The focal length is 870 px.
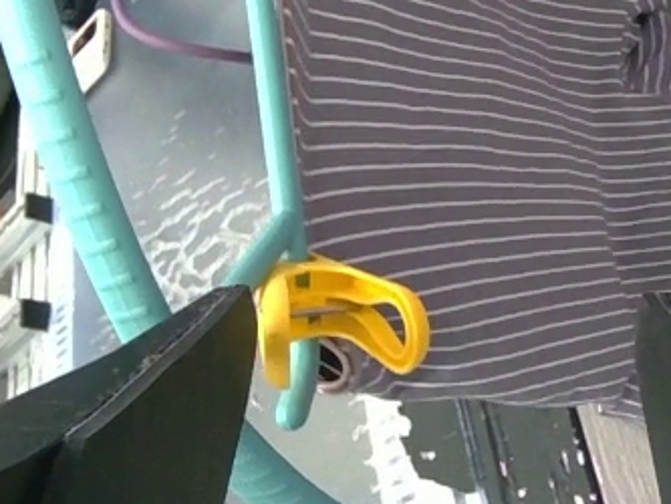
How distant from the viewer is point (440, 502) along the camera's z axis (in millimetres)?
444

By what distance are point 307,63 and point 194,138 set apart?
0.526 m

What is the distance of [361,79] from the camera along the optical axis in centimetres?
21.7

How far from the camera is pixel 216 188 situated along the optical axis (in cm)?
67.7

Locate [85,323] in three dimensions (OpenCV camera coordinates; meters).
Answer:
(-0.210, 0.060, 0.788)

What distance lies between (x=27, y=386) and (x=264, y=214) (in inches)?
14.08

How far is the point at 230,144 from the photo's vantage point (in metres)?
0.675

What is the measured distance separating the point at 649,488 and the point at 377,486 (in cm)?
16.4

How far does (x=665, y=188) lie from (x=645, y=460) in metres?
0.117

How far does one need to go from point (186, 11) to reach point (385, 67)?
1.993ft

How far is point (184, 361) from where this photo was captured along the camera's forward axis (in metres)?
0.119

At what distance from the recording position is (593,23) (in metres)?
0.319

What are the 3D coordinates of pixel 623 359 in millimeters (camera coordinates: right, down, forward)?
(92, 35, 271)

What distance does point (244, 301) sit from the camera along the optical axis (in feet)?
0.488

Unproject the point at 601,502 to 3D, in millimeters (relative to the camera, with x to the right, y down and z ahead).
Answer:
(118, 111, 379)

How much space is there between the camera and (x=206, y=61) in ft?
2.413

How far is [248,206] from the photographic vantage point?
63.7 cm
